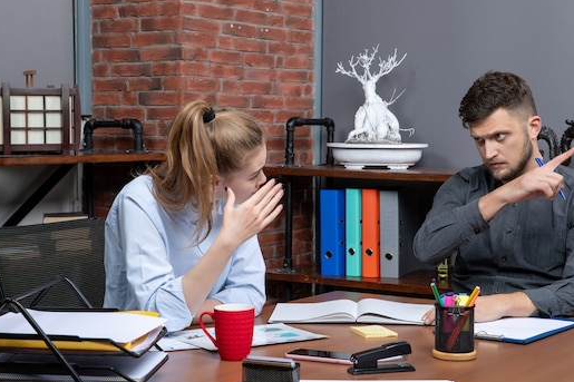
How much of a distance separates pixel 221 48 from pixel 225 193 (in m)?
1.57

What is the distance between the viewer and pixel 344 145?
371 cm

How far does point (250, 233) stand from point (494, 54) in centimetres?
206

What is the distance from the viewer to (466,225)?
2532 mm

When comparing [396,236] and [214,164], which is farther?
[396,236]

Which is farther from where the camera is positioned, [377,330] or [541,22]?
[541,22]

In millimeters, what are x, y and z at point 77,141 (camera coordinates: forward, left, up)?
(3385, 772, 181)

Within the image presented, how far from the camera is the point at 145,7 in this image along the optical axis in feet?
12.1

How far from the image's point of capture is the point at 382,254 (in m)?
3.64

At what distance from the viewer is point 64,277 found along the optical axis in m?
1.87

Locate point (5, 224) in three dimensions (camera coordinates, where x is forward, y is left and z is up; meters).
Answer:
(3.56, 1.09, -0.13)

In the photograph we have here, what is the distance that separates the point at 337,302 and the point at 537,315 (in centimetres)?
49

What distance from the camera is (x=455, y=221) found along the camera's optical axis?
8.39 feet

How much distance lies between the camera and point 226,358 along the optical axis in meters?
1.78

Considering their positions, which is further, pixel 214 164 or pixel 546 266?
pixel 546 266

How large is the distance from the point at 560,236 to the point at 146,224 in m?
1.19

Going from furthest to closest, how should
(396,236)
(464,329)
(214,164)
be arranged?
(396,236) → (214,164) → (464,329)

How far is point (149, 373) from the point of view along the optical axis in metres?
1.58

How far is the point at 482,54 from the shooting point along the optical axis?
3780mm

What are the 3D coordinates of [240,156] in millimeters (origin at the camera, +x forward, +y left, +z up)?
(2208, 113, 83)

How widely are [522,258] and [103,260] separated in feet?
3.85

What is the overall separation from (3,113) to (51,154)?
9.5 inches

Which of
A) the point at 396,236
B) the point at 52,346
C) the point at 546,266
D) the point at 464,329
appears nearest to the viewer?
the point at 52,346
